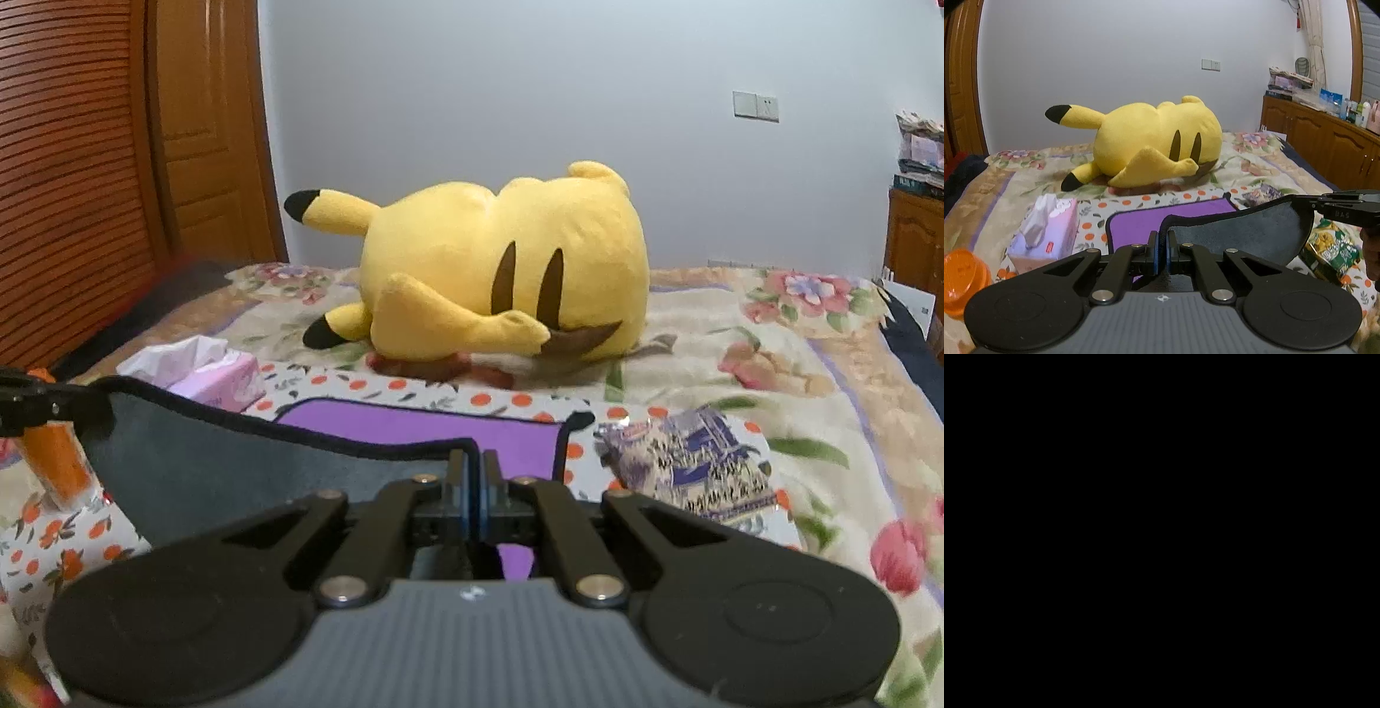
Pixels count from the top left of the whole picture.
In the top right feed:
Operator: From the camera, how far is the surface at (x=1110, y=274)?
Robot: about 2.9in
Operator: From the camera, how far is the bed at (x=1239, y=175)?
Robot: about 25.8in
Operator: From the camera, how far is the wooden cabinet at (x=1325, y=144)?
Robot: about 42.1in
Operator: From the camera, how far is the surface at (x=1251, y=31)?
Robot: about 50.9in
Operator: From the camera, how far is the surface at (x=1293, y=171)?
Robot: about 28.0in
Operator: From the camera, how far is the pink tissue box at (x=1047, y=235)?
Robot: about 10.8in
